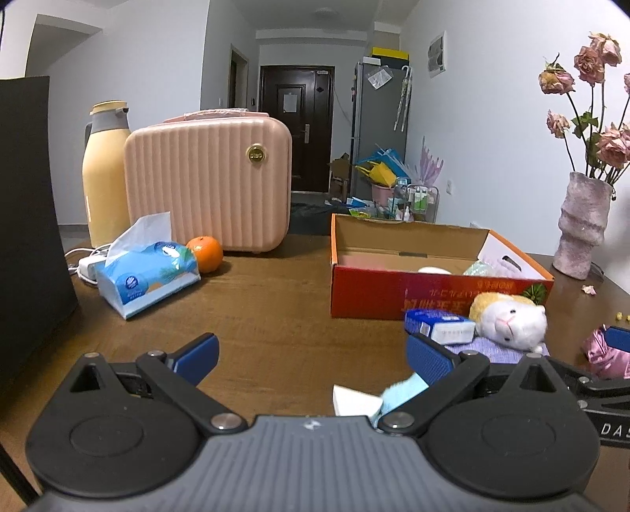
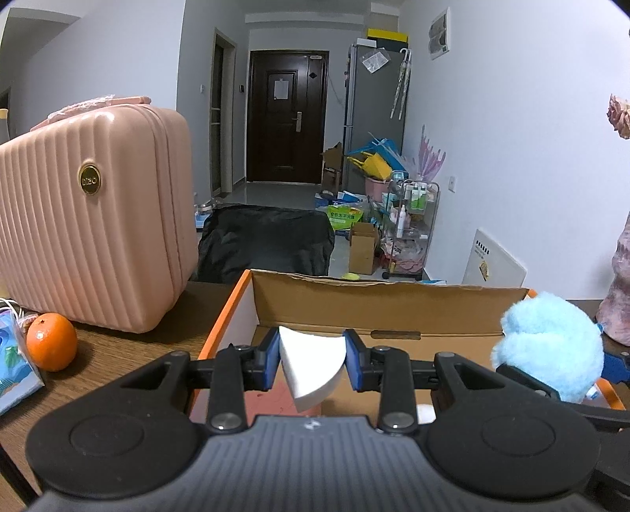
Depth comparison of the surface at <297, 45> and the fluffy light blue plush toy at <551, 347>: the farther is the surface at <297, 45>.
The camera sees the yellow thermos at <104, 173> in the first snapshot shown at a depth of 450 millimetres.
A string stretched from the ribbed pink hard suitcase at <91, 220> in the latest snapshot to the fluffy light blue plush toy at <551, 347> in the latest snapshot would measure 353 millimetres.
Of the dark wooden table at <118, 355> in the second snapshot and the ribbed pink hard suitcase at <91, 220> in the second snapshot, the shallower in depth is the ribbed pink hard suitcase.
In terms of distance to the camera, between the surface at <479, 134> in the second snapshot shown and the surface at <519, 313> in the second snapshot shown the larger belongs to the surface at <479, 134> in the second snapshot shown.
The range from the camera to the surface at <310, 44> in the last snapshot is 3447 millimetres.
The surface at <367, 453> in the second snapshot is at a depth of 49 millimetres.
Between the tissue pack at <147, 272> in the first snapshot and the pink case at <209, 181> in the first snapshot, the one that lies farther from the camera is the pink case.
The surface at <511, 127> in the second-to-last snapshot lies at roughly 1014 millimetres from the camera.
